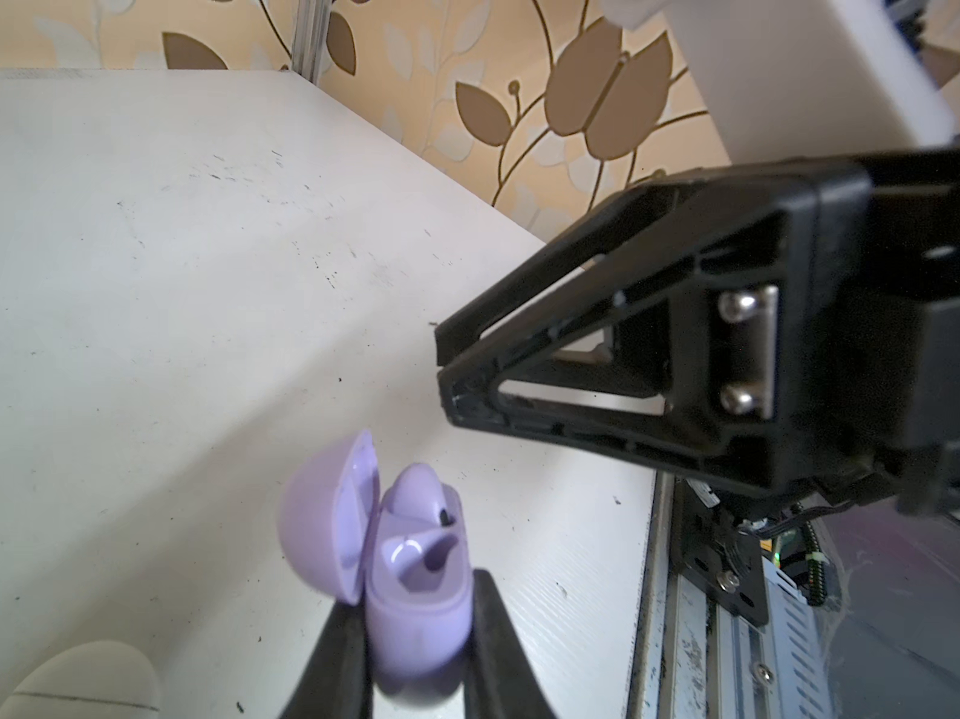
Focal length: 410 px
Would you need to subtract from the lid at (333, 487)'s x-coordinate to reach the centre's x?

No.

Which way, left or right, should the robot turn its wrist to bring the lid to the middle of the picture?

Left.

